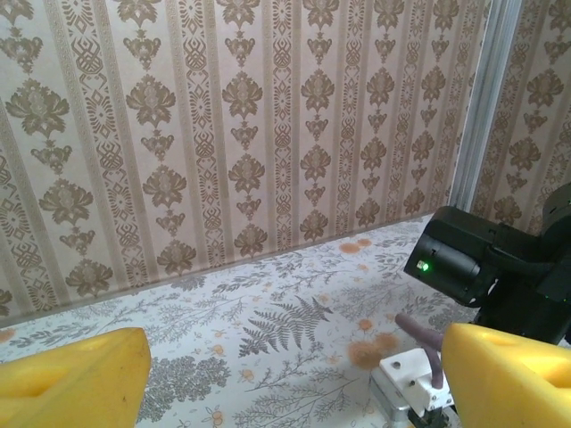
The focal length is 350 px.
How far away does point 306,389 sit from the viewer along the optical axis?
1.348ft

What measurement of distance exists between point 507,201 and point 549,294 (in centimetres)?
66.3

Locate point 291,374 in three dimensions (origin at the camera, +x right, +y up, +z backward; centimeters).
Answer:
(0.3, -19.8, -43.0)

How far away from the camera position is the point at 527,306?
25.8 centimetres

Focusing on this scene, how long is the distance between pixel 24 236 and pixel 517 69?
0.96m

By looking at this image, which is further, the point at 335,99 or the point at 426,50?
the point at 426,50

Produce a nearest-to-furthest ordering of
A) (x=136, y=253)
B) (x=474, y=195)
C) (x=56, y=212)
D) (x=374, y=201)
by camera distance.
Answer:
(x=56, y=212)
(x=136, y=253)
(x=374, y=201)
(x=474, y=195)

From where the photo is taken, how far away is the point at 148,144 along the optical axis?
1.746 feet

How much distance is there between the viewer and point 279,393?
1.327 feet

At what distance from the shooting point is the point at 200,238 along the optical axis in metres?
0.63

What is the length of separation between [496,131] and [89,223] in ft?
2.80

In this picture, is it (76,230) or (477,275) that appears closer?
(477,275)

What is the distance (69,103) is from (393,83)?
0.56 metres

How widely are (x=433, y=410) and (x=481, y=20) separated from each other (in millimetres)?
784

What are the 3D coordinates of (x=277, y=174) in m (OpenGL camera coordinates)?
(-0.022, 0.075, -0.652)

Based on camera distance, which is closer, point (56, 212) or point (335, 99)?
point (56, 212)

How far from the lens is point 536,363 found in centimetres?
6.8

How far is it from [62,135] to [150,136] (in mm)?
116

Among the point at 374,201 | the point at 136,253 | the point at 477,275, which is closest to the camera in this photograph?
the point at 477,275

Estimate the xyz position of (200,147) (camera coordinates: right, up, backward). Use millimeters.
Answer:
(-145, 110, -570)

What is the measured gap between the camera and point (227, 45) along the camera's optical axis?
0.53m

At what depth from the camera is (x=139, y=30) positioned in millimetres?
470

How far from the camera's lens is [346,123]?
67.6 cm
